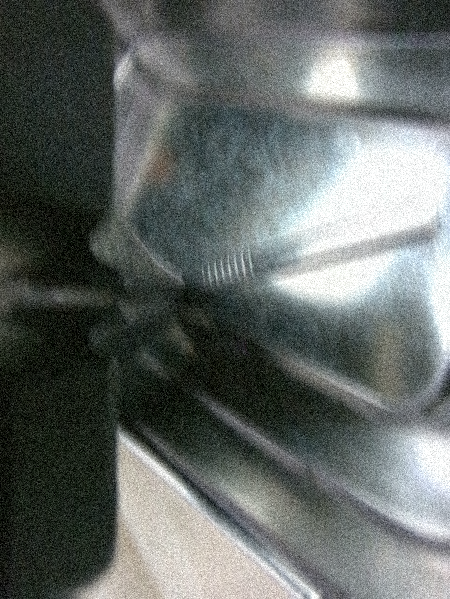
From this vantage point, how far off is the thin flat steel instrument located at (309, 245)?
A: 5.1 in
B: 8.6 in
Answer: A
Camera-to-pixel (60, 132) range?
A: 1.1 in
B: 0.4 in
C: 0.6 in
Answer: A
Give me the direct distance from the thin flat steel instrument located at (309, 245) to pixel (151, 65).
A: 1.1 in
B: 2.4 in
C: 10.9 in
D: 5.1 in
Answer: D
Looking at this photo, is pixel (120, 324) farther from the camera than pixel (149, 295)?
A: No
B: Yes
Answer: A
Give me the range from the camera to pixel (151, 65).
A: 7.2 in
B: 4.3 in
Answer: A
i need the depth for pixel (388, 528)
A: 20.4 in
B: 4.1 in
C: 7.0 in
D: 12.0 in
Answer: B
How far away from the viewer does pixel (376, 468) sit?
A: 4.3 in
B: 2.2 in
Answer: A
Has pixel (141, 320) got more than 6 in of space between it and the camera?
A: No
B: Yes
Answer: A
